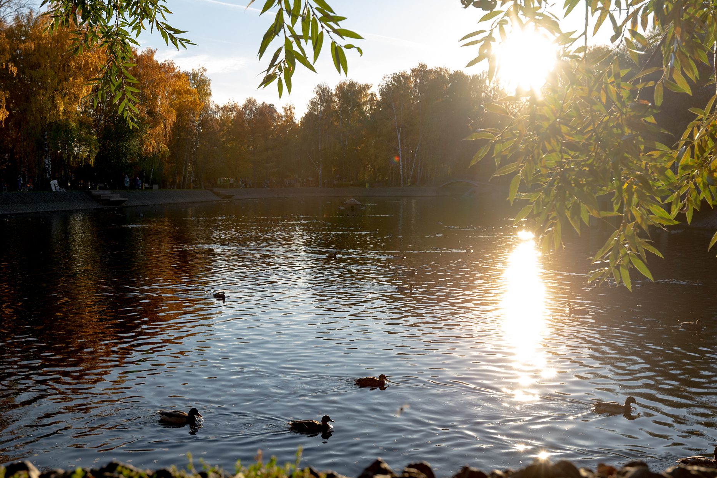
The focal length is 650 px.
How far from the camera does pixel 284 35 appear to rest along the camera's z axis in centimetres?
428

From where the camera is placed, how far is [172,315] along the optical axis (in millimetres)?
15296

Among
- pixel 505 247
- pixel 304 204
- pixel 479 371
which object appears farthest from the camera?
pixel 304 204

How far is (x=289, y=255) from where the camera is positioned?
27.5 metres

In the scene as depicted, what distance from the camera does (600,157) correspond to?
4.74 m

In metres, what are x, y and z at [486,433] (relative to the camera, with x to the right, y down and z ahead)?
(1.65, 2.51, 8.54)

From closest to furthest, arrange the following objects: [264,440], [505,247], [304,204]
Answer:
[264,440]
[505,247]
[304,204]

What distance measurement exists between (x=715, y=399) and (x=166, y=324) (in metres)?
10.6

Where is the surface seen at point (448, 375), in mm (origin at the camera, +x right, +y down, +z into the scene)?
(1493, 2296, 11042)

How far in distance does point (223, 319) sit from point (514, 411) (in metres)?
7.76

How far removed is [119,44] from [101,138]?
67600 millimetres

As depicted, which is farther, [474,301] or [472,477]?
[474,301]

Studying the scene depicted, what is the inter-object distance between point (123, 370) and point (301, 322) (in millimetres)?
4902

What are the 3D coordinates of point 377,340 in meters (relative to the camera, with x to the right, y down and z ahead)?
(0.38, 2.09, 13.41)

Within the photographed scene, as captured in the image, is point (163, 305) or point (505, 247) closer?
point (163, 305)

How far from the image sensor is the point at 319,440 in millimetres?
8044

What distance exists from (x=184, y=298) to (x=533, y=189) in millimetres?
13506

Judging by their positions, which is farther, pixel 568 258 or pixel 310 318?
pixel 568 258

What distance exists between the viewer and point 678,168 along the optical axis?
5.98 m

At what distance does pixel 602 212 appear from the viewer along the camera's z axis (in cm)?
489

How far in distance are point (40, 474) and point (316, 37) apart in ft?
12.8

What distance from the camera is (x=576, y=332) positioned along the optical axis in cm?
1455

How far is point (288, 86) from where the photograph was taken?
174 inches
